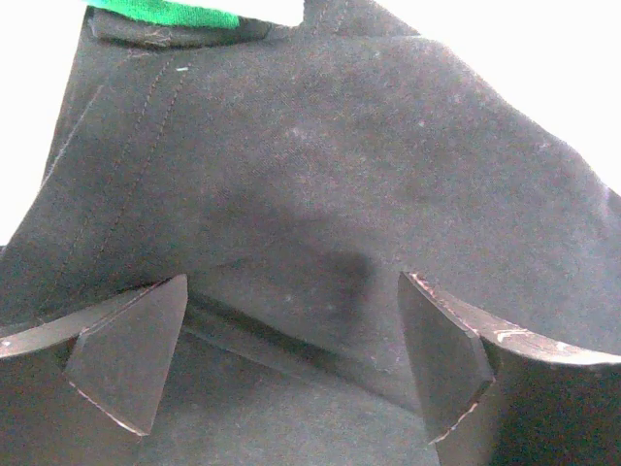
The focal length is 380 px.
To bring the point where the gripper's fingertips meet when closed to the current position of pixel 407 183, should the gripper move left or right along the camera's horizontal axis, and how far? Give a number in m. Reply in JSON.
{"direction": "right", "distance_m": 0.048}

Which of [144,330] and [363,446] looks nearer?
[144,330]

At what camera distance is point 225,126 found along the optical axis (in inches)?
4.80

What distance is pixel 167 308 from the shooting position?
12.9 centimetres

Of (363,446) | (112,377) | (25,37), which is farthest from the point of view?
(363,446)

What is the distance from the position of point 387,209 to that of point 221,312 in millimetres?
77

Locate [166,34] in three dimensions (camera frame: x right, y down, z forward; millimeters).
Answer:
(-42, -62, 116)

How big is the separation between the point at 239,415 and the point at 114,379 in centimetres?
7.5

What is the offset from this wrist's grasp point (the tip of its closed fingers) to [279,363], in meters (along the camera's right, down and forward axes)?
(-0.004, 0.036, 0.008)

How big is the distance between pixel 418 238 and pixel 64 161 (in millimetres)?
134

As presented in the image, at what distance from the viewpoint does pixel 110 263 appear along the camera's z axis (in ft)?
0.394

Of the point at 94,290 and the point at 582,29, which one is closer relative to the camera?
the point at 94,290

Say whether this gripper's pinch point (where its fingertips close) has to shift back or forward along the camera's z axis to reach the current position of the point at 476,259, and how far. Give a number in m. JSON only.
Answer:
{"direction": "forward", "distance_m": 0.029}

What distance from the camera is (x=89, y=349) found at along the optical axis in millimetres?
85

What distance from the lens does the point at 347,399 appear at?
0.172 meters

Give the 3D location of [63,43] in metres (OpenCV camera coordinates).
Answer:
(-0.074, -0.060, 0.117)

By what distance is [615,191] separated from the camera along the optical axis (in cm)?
20.6

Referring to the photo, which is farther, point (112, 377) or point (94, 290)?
point (94, 290)

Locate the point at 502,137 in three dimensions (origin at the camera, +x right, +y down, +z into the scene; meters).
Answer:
(0.088, -0.044, 0.167)

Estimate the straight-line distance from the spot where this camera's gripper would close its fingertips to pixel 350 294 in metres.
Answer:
0.028

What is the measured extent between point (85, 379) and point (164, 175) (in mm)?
63

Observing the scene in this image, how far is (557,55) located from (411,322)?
144 millimetres

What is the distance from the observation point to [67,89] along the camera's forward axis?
11.5cm

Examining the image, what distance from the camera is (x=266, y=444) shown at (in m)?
0.164

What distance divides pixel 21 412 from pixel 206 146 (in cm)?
8.4

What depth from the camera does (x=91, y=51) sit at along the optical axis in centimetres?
11.5

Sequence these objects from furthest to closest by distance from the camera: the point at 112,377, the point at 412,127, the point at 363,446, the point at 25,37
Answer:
the point at 363,446, the point at 412,127, the point at 25,37, the point at 112,377
